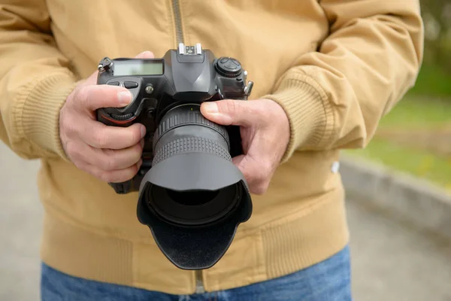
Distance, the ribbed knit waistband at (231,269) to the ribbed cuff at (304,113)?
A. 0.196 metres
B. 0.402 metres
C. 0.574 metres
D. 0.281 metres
A
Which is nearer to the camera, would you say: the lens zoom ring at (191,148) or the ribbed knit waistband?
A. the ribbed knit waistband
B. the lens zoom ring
B
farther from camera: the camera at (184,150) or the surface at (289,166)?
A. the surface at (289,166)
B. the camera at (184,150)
A
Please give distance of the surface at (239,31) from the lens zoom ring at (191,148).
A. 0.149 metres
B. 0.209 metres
B
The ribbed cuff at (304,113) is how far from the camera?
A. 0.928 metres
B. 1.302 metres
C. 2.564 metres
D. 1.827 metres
A
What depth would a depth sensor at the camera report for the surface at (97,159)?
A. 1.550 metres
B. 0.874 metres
B
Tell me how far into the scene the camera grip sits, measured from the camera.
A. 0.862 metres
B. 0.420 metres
A
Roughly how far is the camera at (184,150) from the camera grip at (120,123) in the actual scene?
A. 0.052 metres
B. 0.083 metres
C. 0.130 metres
B
